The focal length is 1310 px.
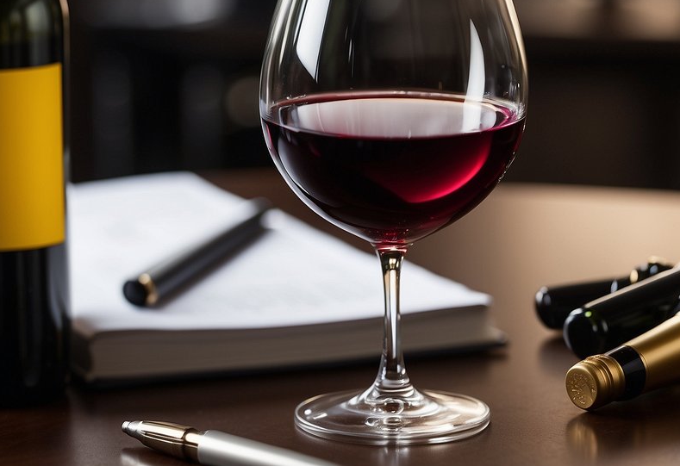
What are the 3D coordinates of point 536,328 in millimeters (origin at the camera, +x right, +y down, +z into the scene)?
(147, 72, 991)

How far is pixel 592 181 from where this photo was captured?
9.25 feet

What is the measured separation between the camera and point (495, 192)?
5.06 ft

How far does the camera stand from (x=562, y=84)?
277cm

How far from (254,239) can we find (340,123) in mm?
421

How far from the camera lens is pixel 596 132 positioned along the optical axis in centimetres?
280

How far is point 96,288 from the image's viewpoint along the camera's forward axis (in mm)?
989

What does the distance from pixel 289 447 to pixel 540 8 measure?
2.43 metres

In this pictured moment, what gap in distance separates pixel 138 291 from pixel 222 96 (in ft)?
6.62

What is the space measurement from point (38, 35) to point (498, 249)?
0.57 m

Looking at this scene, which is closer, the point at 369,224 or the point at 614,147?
the point at 369,224

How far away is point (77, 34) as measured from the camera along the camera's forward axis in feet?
11.4

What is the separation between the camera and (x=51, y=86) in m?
0.80

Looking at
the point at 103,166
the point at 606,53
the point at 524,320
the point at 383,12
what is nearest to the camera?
the point at 383,12

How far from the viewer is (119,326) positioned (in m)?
0.86

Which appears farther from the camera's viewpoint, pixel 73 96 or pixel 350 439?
pixel 73 96

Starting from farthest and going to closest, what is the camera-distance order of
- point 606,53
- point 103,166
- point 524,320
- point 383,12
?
1. point 103,166
2. point 606,53
3. point 524,320
4. point 383,12

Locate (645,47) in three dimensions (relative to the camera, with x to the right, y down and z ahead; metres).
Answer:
(0.60, -0.36, 2.59)

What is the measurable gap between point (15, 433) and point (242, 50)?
6.85ft

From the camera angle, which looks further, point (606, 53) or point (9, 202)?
point (606, 53)

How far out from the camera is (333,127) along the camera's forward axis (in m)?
0.74

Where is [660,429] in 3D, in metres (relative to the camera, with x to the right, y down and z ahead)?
(0.18, 0.11, 0.77)

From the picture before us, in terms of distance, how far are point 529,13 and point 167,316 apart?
2.18 metres
